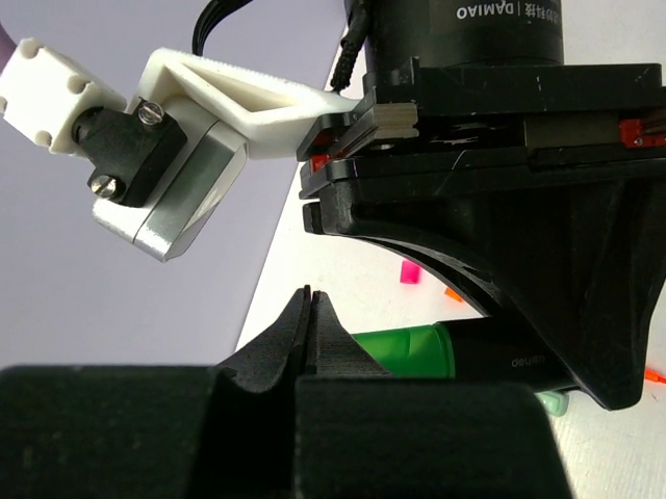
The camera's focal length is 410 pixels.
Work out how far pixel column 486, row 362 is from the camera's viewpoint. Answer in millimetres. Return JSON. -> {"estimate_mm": 126}
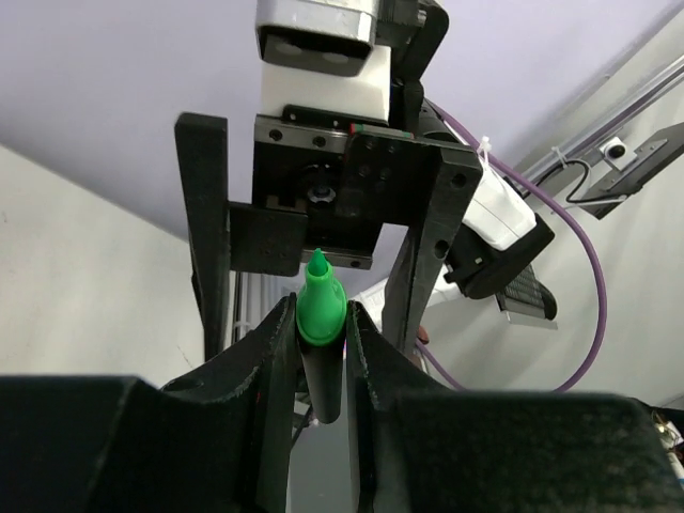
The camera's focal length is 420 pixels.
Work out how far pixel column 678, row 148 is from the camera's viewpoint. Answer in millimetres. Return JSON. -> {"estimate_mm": 584}
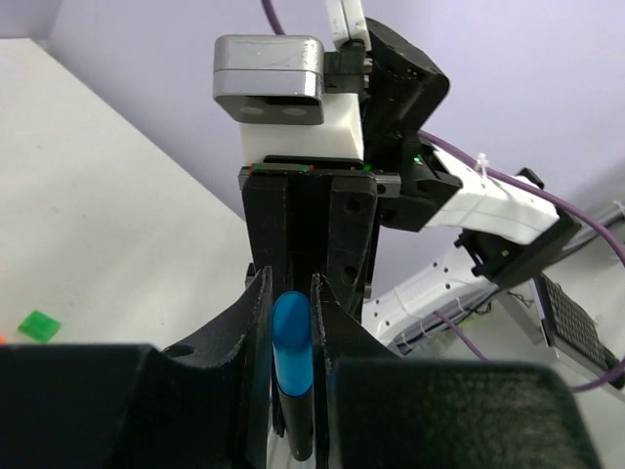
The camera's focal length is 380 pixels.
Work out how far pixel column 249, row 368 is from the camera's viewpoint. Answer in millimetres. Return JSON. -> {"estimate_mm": 72}
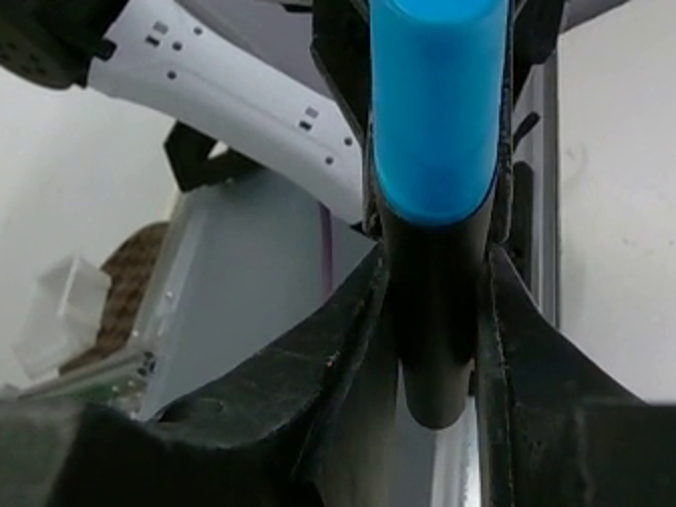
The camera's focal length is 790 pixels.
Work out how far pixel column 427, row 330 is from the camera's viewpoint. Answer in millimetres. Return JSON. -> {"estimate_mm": 131}
